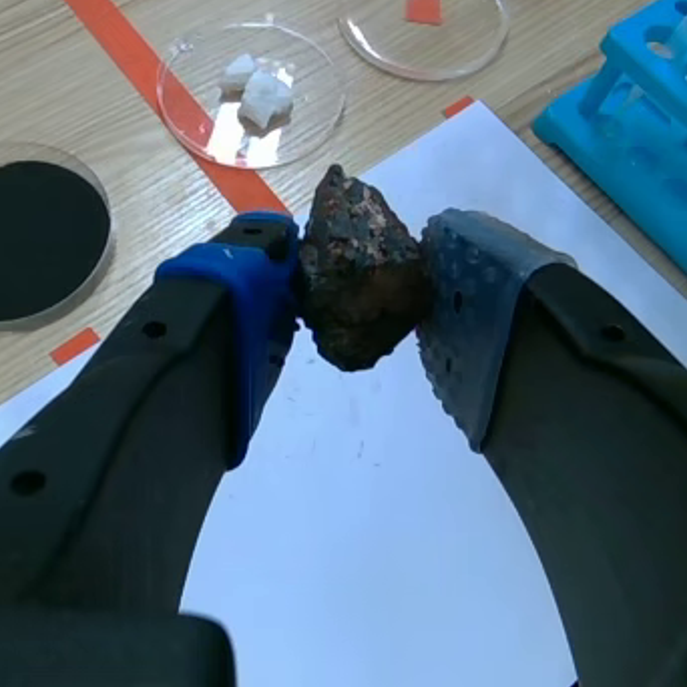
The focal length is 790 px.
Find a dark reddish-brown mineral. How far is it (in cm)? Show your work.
Pixel: (368, 294)
Edge pixels: (302, 270), (425, 264)
Apparent size = √((425 − 302)² + (270 − 264)²) = 123 px
Real size ≈ 2.1 cm
Distance = focal length × real size / apparent size = 790 × 2.1 / 123 = 13.5 cm
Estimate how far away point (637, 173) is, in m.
0.359
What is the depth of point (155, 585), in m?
0.095
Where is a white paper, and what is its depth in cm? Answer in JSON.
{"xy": [368, 569], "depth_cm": 28.9}
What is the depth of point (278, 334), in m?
0.132
